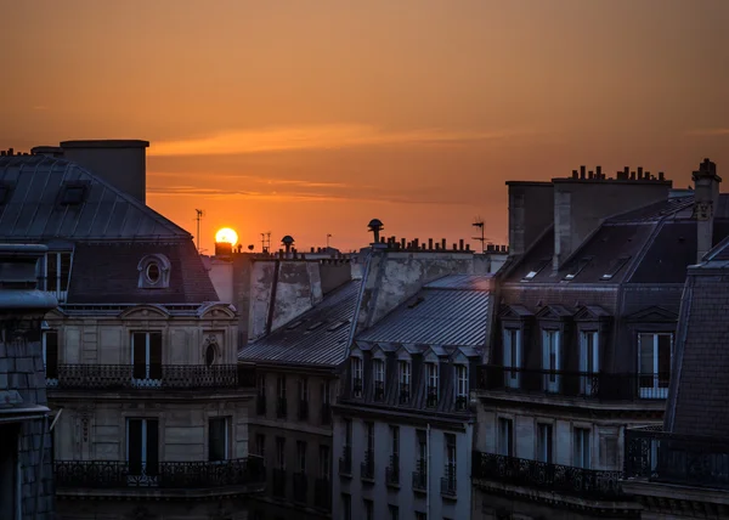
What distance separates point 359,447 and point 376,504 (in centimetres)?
224

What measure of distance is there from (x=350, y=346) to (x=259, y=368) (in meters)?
6.11

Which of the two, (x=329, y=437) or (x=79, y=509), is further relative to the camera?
(x=329, y=437)

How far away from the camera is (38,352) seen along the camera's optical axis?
97.4 feet

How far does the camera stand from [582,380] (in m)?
57.6

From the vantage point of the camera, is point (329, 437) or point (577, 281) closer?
point (577, 281)

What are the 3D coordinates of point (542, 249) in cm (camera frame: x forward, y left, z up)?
(6397, -544, 32)

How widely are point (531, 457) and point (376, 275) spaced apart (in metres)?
14.9

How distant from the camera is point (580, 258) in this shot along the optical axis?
61.4 metres

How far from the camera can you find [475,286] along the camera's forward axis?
7044 cm

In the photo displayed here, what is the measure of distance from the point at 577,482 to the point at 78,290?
16.0 metres

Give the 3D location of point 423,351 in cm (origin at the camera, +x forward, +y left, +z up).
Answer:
(6612, -186, -290)

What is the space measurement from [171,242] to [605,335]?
13938 millimetres

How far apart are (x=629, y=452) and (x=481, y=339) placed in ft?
82.0

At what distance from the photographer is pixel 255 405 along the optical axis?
251ft

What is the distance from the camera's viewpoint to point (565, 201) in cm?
6222

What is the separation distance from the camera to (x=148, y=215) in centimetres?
6394

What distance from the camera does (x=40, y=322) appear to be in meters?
29.8

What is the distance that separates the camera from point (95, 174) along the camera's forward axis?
219 ft

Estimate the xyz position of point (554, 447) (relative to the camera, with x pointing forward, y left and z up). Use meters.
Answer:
(58.56, -5.32, -5.25)
